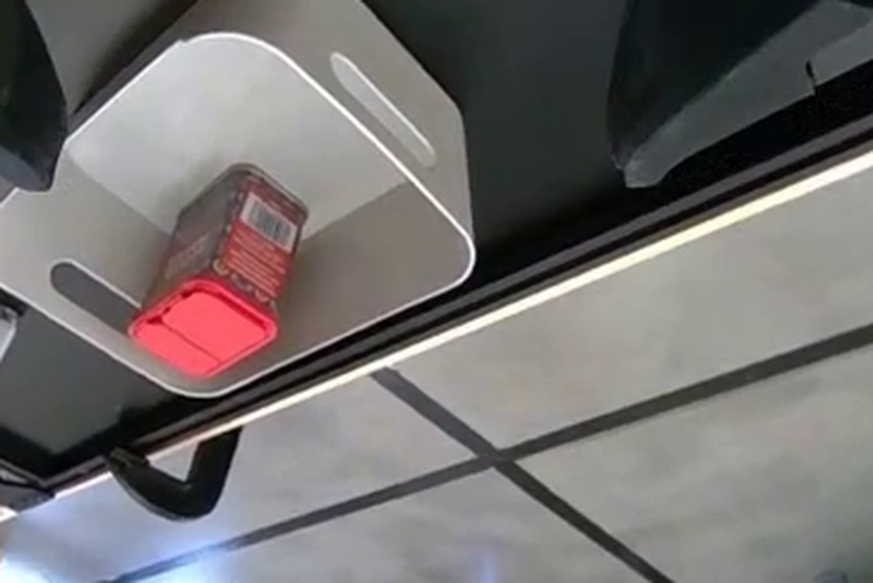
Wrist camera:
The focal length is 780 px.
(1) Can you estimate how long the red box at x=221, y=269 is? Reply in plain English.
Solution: It measures roughly 10.1 centimetres.
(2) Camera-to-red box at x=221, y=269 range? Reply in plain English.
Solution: Its depth is about 33.6 centimetres.
